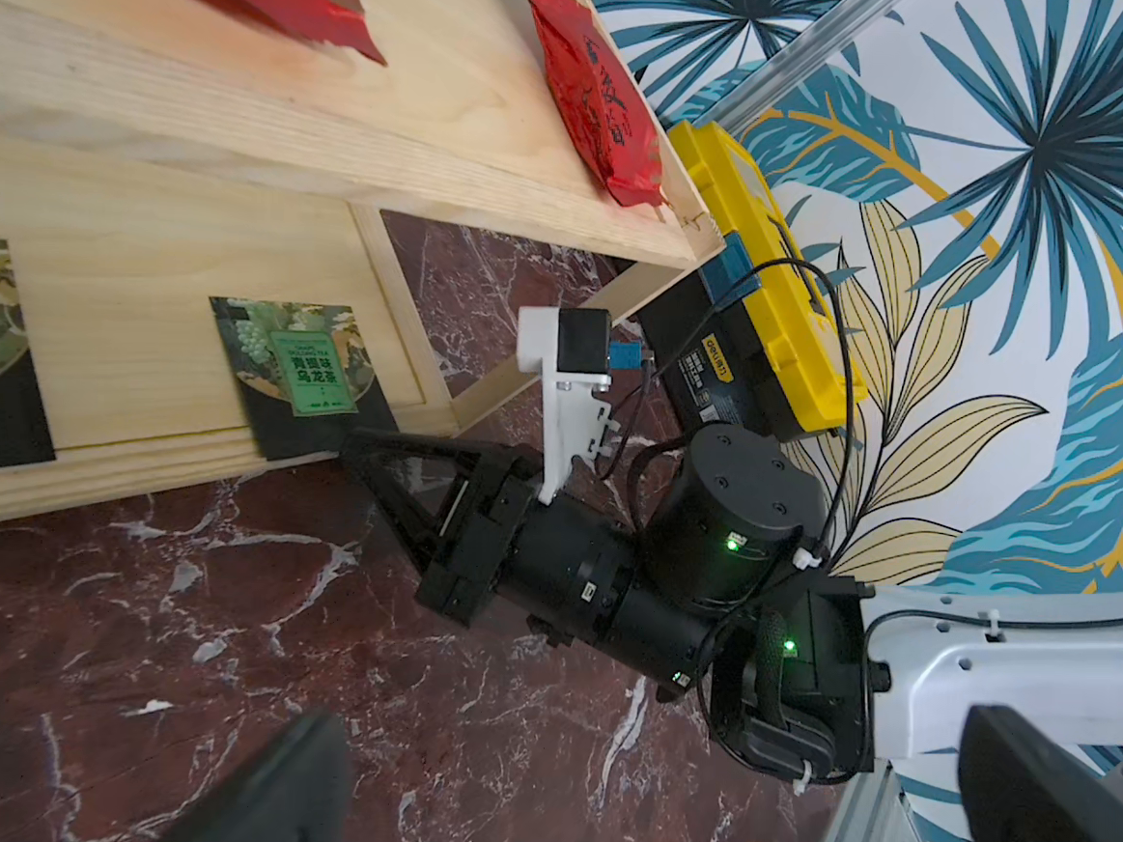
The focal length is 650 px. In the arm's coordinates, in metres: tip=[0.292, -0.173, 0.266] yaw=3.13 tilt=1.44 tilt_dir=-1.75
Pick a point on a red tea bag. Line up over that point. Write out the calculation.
Red tea bag: at (611, 126)
Spot straight below the gripper: below the image
Error right in the image ≈ -0.011 m
Error up in the image ≈ 0.234 m
Image right, in the arm's axes = (cos(yaw), sin(yaw)) = (cos(3.13), sin(3.13)) = (-1.000, 0.012)
Image up, in the arm's axes = (-sin(yaw), cos(yaw)) = (-0.012, -1.000)
Move = error right * image right + error up * image up = -0.011 * (-1.000, 0.012) + 0.234 * (-0.012, -1.000) = (0.008, -0.234) m
Goal = tip + move = (0.292, -0.173) + (0.008, -0.234) = (0.300, -0.407) m
Length of the move = sqrt(0.008^2 + (-0.234)^2) = 0.234 m
Lined up already (within 0.02 m)? 0.234 >= 0.02, so no
